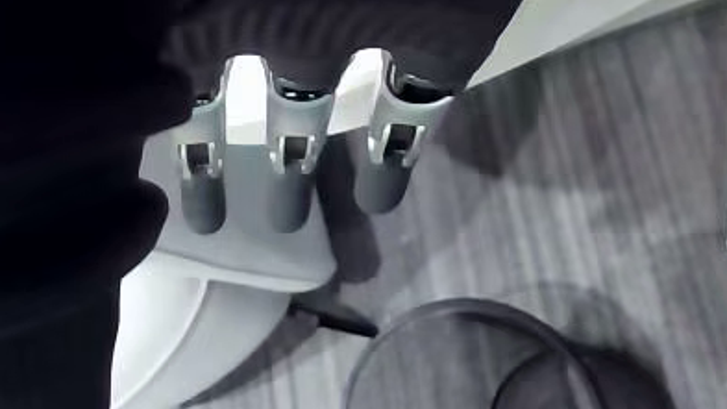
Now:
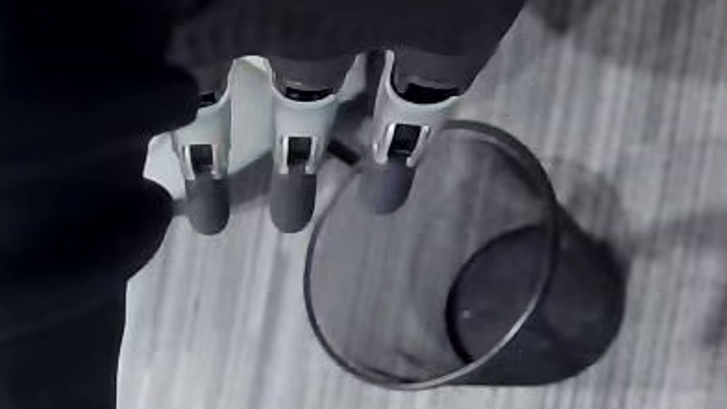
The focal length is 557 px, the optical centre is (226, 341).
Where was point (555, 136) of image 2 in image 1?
[532, 263]
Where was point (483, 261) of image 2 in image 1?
[512, 395]
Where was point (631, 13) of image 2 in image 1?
[557, 145]
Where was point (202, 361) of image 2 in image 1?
out of view
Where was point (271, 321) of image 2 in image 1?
out of view
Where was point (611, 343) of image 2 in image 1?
out of view
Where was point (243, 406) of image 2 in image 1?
out of view
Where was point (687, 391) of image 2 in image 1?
out of view
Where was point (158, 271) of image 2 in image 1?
out of view
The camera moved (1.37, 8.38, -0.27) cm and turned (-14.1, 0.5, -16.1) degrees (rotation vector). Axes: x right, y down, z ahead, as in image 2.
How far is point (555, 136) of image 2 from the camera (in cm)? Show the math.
In image 1: (532, 263)
Lens distortion: small
Without the rotation = (532, 263) rotated by (14.1, -0.5, 16.1) degrees = (570, 212)
Parallax in y = 212 - 136 = 76 px
Pixels from centre = 212 - 341 = -129 px
Depth = (focal length * move down - pixels from centre * move ahead) / parallax = (557 * 8.38 - (-129) * (-0.27)) / 76 = (4667.66 - 34.83) / 76 = 4632.83 / 76 = 61.0 cm
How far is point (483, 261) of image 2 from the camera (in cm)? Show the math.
In image 1: (512, 395)
Lens distortion: small
Without the rotation = (512, 395) rotated by (14.1, -0.5, 16.1) degrees = (496, 335)
Parallax in y = 335 - 261 = 74 px
Pixels from centre = 335 - 341 = -6 px
Depth = (focal length * move down - pixels from centre * move ahead) / parallax = (557 * 8.38 - (-6) * (-0.27)) / 74 = (4667.66 - 1.62) / 74 = 4666.04 / 74 = 63.1 cm
